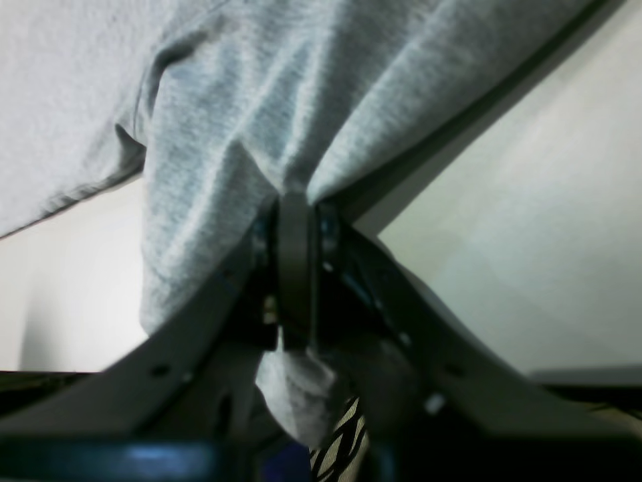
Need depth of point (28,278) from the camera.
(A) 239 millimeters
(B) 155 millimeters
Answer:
A
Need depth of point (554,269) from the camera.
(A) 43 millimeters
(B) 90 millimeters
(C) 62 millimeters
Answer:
B
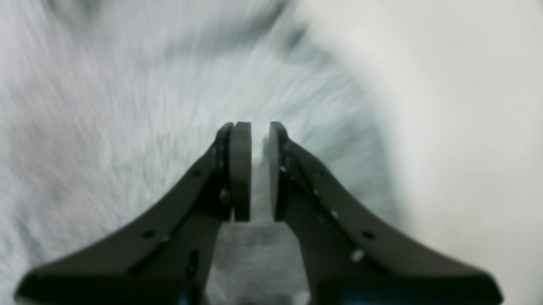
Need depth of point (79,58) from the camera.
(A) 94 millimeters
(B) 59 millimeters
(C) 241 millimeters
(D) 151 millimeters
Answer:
D
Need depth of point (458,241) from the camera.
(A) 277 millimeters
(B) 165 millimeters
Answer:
B
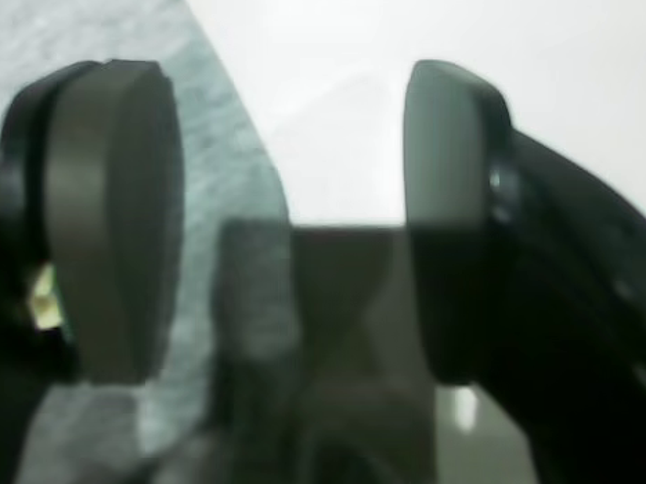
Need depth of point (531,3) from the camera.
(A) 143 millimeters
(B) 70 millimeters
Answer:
A
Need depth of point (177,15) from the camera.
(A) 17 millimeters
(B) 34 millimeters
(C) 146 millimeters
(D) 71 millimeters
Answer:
C
